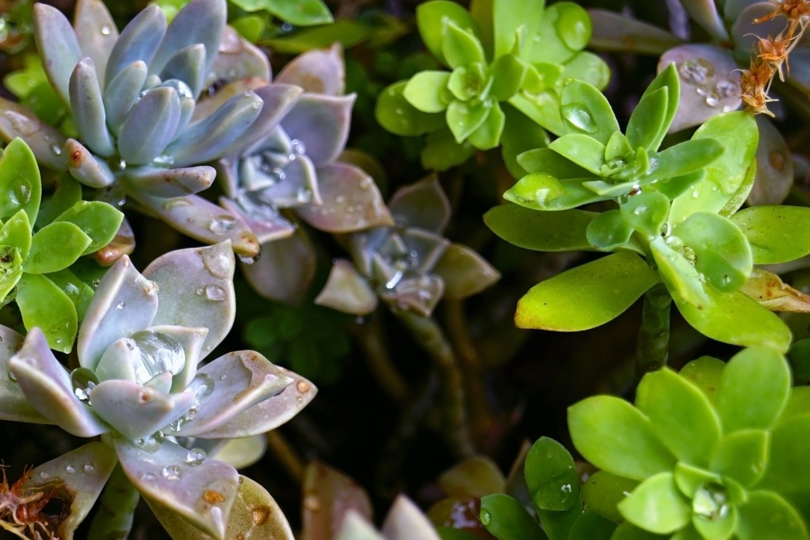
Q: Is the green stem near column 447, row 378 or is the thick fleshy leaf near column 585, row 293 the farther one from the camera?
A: the green stem
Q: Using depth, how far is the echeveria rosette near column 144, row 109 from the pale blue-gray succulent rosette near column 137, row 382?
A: 5.3cm
